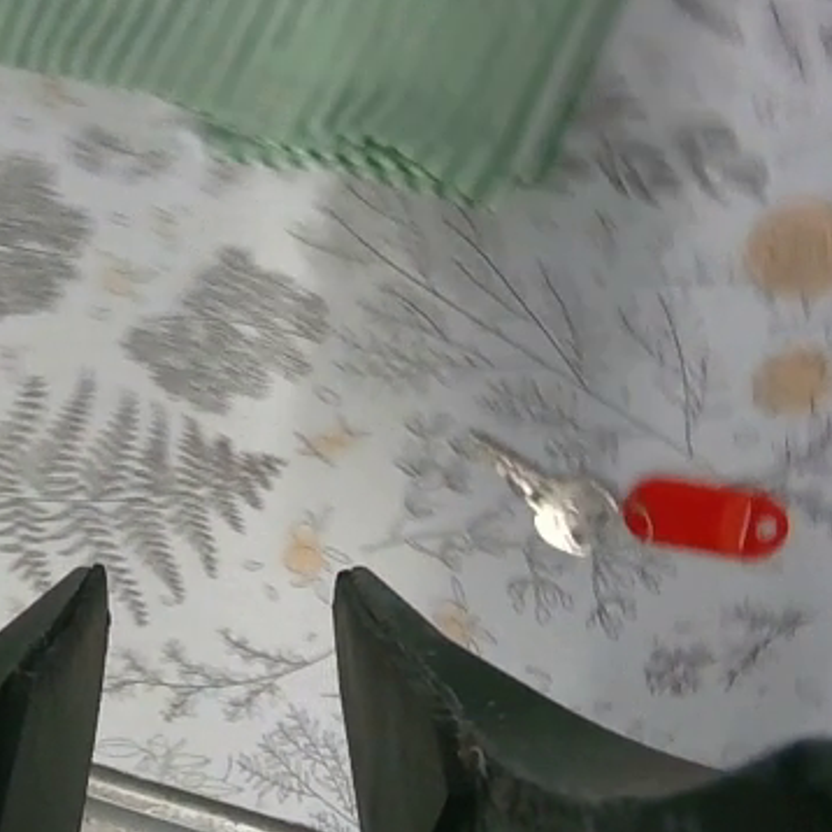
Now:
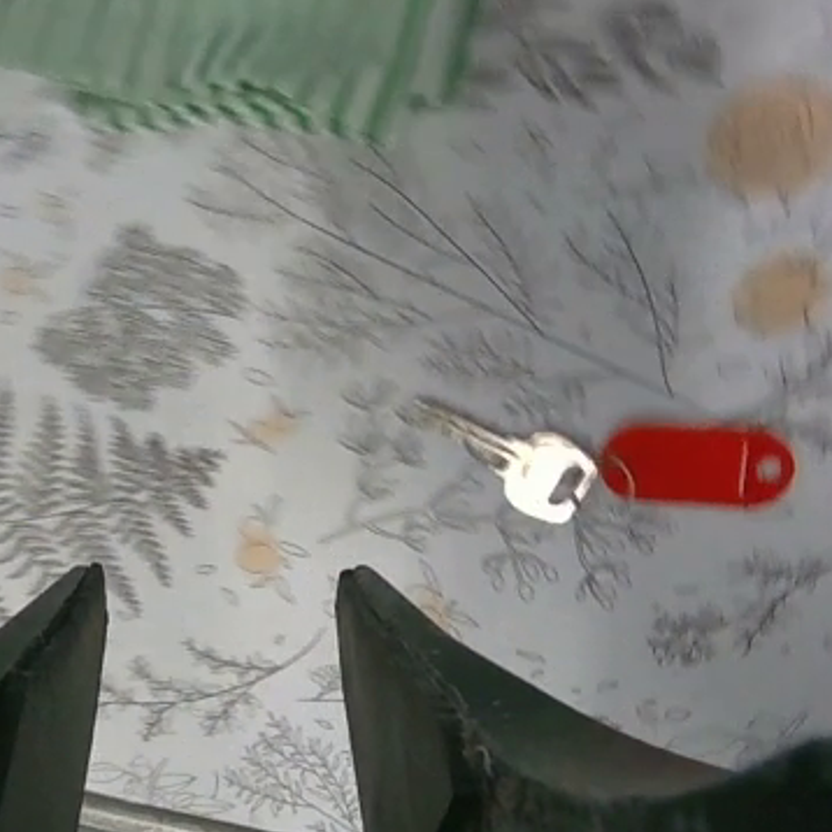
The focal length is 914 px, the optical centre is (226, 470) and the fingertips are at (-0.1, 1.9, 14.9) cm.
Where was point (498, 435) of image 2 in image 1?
[538, 473]
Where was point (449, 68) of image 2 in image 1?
[544, 154]
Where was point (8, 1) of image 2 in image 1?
[160, 35]
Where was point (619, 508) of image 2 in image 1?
[636, 549]
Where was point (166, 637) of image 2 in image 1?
[203, 625]
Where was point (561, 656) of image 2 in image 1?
[566, 676]
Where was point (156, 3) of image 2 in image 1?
[294, 59]
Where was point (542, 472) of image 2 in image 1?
[570, 510]
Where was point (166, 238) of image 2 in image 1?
[263, 262]
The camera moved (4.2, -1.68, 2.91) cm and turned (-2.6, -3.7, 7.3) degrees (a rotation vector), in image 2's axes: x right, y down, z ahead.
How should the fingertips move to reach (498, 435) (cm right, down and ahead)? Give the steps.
Match in image 1: (538, 473)
Lens distortion: small
Without the rotation = (538, 473) rotated by (2.6, 3.7, -7.3) degrees = (601, 387)
Parallax in x = 601 − 498 = 103 px
Pixels from centre = 601 − 226 = 375 px
Depth = (focal length × move right − pixels from centre × move ahead) ÷ parallax = (914 × 4.2 − 375 × 2.91) ÷ 103 = (3838.8 − 1091.25) ÷ 103 = 2747.55 ÷ 103 = 26.7 cm
Right of the camera = (x − centre x) × depth ÷ focal length = (498 − 226) × 26.7 ÷ 914 = 7.9 cm
Down from the camera = (y − centre y) × depth ÷ focal length = (435 − 470) × 26.7 ÷ 914 = -1.0 cm
Offset = (right, down, depth) − fingertips = (7.9, -1.0, 26.7) − (-0.1, 1.9, 14.9) = (8.0, -2.9, 11.8) cm
Would closing now pinch that exact spot? no
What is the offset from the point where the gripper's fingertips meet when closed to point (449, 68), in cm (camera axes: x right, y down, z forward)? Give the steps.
Match in image 1: (544, 154)
Lens distortion: small
Without the rotation = (544, 154) rotated by (2.6, 3.7, -7.3) degrees = (570, 55)
Parallax in x = 570 − 449 = 121 px
Pixels from centre = 570 − 226 = 344 px
Depth = (focal length × move right − pixels from centre × move ahead) ÷ parallax = (914 × 4.2 − 344 × 2.91) ÷ 121 = (3838.8 − 1001.04) ÷ 121 = 2837.76 ÷ 121 = 23.5 cm
Right of the camera = (x − centre x) × depth ÷ focal length = (449 − 226) × 23.5 ÷ 914 = 5.7 cm
Down from the camera = (y − centre y) × depth ÷ focal length = (68 − 470) × 23.5 ÷ 914 = -10.3 cm
Offset = (right, down, depth) − fingertips = (5.7, -10.3, 23.5) − (-0.1, 1.9, 14.9) = (5.8, -12.2, 8.6) cm
Would closing now pinch that exact spot? no
